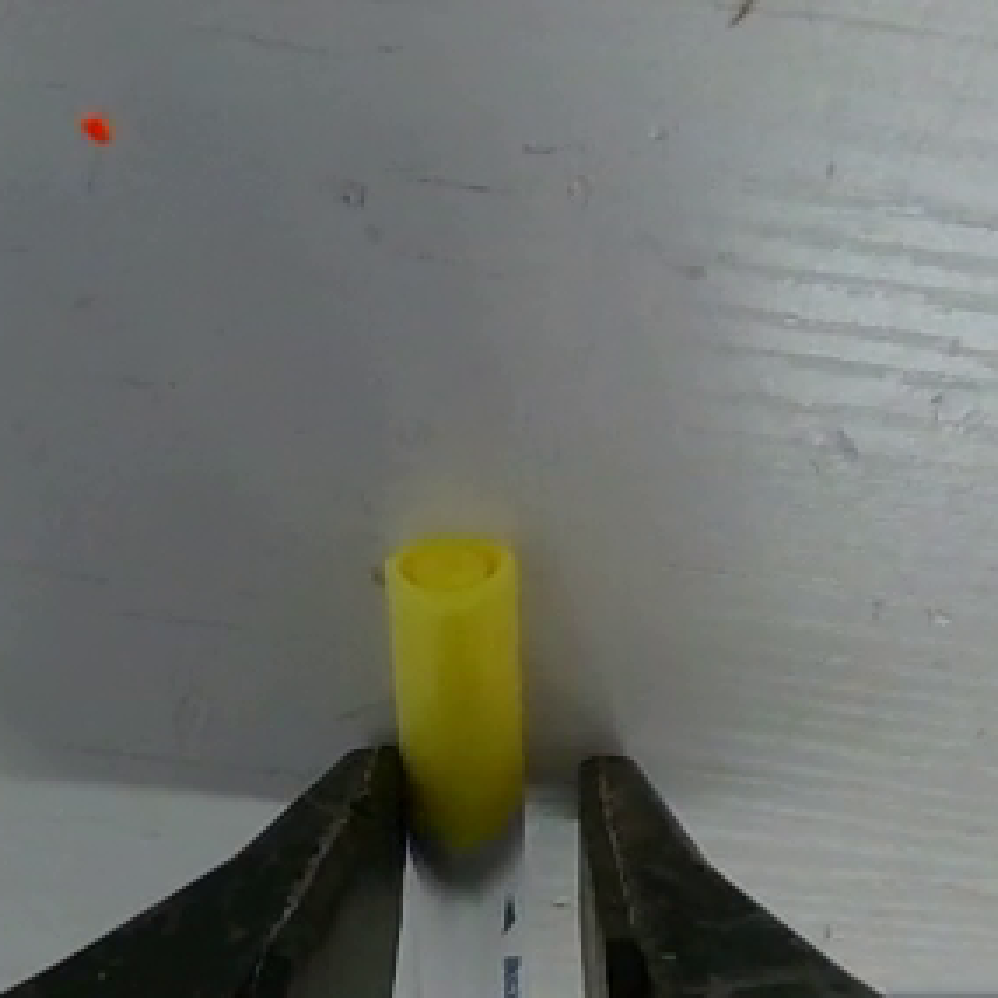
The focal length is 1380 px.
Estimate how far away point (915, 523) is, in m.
0.131
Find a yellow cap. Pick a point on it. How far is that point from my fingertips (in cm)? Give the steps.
Where the fingertips would meet: pixel (488, 784), depth ≈ 14.9 cm
Yellow cap: pixel (449, 590), depth ≈ 12.8 cm
Ahead = object depth − fingertip depth = 12.8 − 14.9 = -2.1 cm
Right of the fingertips ≈ -0.3 cm
Down from the fingertips ≈ -2.0 cm
Total distance = √(ahead² + right² + down²) = √((-2.1)² + (-0.3)² + (-2.0)²) = 2.9 cm
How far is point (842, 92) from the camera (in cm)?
10.9
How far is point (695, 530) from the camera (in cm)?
13.2
